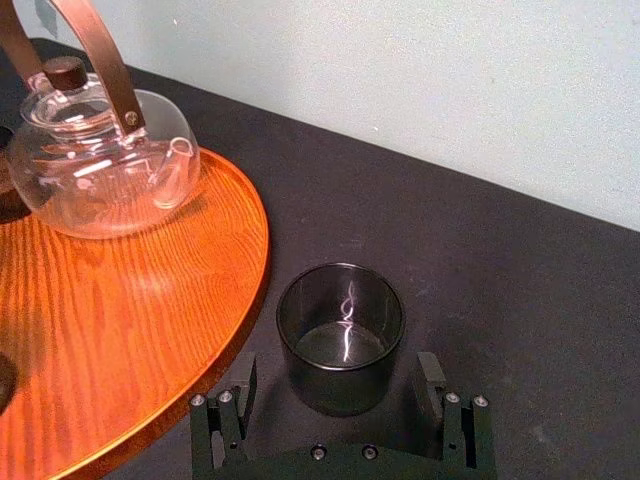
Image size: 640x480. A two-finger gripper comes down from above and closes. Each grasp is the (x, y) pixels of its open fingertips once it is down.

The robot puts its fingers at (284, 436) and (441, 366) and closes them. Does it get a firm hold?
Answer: No

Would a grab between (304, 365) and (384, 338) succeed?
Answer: No

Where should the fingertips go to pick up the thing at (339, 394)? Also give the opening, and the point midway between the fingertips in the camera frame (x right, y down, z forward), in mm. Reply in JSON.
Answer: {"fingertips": [[262, 339], [419, 342]], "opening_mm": 88, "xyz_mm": [10, 53, 220]}

